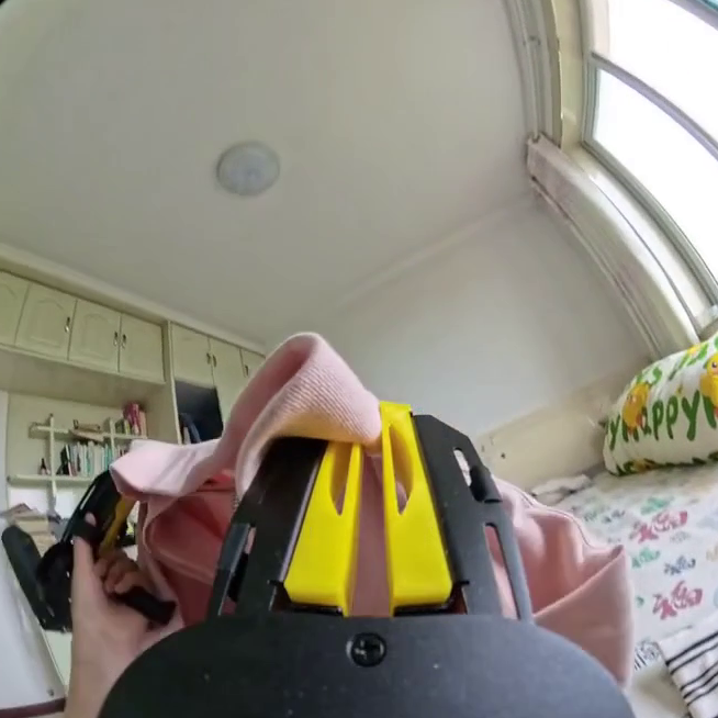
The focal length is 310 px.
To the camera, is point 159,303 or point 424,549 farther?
point 159,303

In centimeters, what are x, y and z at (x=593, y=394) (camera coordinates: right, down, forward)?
(188.6, 21.8, 204.2)

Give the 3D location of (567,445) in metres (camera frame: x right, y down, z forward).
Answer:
(1.630, 0.619, 2.008)

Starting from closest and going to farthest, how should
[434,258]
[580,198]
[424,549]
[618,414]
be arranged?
[424,549], [618,414], [580,198], [434,258]

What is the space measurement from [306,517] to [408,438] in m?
0.042

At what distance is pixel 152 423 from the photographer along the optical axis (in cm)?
245.9

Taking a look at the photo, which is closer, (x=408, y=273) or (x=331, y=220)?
(x=331, y=220)

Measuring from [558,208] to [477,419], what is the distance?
2.017 meters

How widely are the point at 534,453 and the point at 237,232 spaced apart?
9.534 feet

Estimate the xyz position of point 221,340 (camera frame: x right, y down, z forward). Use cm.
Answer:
(-150.1, -23.1, 321.0)

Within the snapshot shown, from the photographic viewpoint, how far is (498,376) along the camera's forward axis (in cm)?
251.3

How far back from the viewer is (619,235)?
1572 millimetres

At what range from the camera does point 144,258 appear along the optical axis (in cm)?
206.6

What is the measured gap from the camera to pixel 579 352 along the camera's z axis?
7.247ft

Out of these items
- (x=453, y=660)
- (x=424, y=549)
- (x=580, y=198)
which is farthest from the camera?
(x=580, y=198)

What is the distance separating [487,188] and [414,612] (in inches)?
123.76

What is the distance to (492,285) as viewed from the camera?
8.913 feet

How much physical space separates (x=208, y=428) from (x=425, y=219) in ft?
9.263

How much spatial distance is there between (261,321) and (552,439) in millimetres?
3048

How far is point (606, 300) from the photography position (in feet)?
7.109

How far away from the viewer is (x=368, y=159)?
201.5 centimetres

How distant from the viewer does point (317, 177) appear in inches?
80.39
